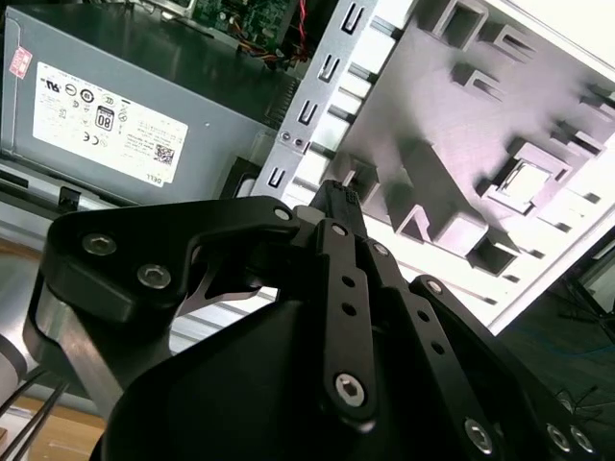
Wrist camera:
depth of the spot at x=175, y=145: 21 centimeters
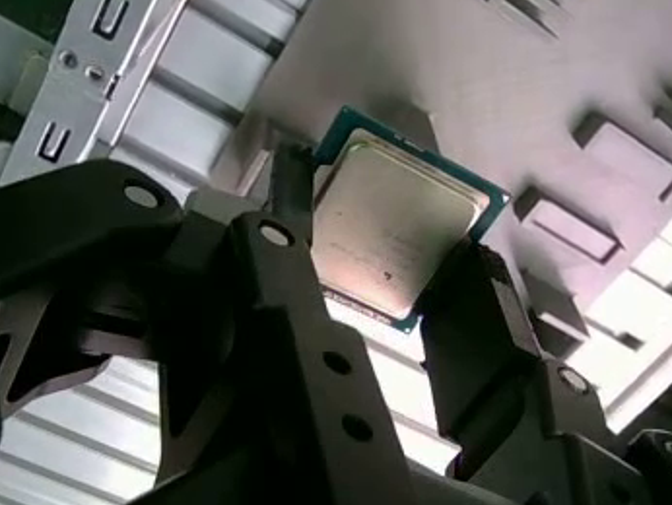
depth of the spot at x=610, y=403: 48 centimeters
